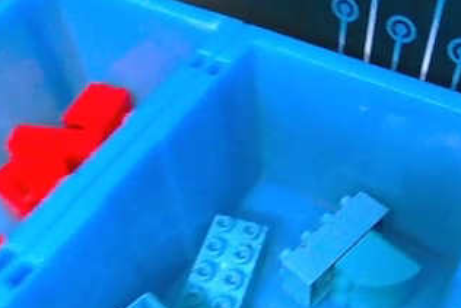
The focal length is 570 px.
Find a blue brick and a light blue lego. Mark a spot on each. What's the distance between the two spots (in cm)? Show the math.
Blue brick: at (308, 264), depth ≈ 29.3 cm
Light blue lego: at (223, 270), depth ≈ 31.0 cm
Gap across the image ≈ 4.3 cm
Depth gap = 31.0 − 29.3 = 1.7 cm
Distance = √(gap across the image² + depth gap²) = √(4.3² + 1.7²) = 4.6 cm
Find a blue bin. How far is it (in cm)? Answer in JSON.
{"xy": [260, 126], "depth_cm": 33.1}
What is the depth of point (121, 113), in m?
0.397
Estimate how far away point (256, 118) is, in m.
0.326
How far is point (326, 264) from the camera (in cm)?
29.2
